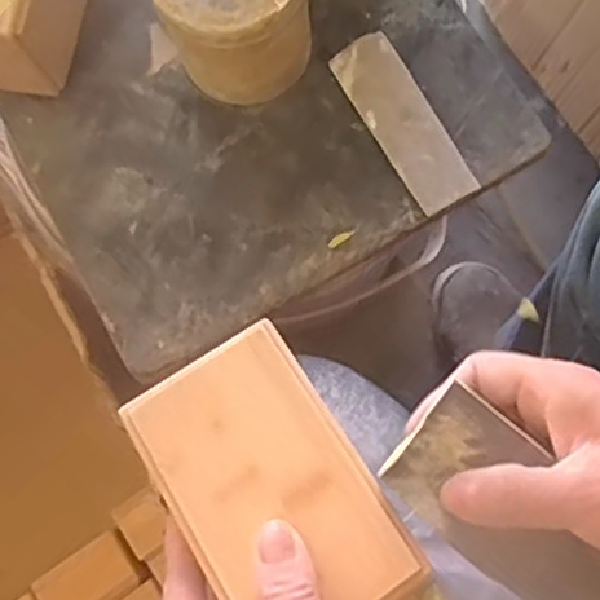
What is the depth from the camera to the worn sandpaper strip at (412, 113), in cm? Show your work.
Edges: (352, 41), (457, 202)
True span across the line of sight ≈ 11.2 cm
Span in pixels = √((457 − 352)² + (202 − 41)²) = 192 px
Focal length ≈ 820 px
Distance = focal length × true span / span in pixels = 820 × 11.2 / 192 = 47.8 cm
